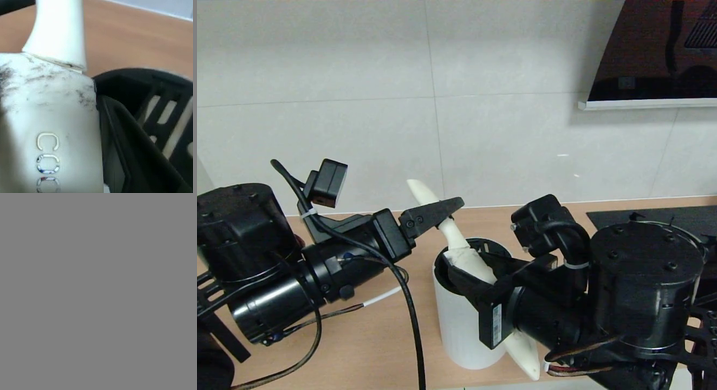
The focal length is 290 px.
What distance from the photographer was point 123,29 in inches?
28.55

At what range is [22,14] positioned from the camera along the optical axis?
0.817 meters

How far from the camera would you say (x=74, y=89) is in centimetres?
13.6

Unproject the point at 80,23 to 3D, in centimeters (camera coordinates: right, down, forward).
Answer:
(-0.9, -3.8, 15.6)

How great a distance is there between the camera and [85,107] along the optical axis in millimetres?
132

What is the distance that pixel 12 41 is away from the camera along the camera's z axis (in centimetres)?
72.7

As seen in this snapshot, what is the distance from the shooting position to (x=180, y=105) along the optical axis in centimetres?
29.1

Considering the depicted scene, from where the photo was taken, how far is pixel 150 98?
0.980 ft

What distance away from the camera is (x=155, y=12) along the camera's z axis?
0.768 m

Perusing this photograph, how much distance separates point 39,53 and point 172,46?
1.912 feet

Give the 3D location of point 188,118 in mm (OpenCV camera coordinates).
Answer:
(79, 20, 282)

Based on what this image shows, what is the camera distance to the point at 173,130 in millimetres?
274

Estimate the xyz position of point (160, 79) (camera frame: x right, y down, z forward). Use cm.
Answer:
(6.0, -1.6, 31.1)
